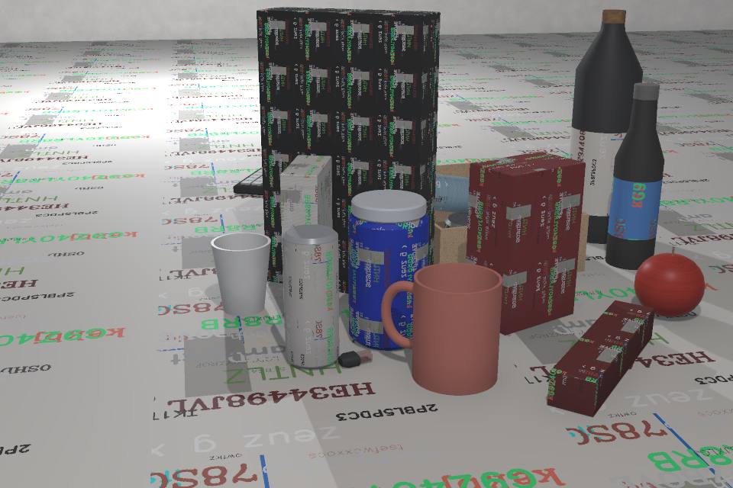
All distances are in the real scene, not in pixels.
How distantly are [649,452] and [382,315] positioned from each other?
0.903 feet

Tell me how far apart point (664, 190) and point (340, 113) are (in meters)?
0.743

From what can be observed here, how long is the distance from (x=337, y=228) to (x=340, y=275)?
58 millimetres

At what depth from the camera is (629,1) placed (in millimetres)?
4226

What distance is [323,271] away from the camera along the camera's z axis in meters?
0.834

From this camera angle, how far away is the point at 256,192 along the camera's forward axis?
57.81 inches

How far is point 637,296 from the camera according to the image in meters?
0.990

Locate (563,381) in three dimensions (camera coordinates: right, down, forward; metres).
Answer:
(0.174, 0.121, 0.785)

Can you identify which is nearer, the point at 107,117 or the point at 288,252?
the point at 288,252

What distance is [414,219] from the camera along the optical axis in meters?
0.872

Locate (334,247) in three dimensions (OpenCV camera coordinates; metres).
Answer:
(-0.030, 0.003, 0.838)

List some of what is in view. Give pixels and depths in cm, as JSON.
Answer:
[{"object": "bottle", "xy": [602, 115], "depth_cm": 117.9}]

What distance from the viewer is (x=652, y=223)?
1.120 m

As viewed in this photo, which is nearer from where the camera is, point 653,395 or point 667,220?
point 653,395

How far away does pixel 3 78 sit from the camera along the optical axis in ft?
8.951

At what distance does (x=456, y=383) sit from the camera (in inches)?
32.03

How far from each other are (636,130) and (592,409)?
447 mm

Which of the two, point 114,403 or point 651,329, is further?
point 651,329
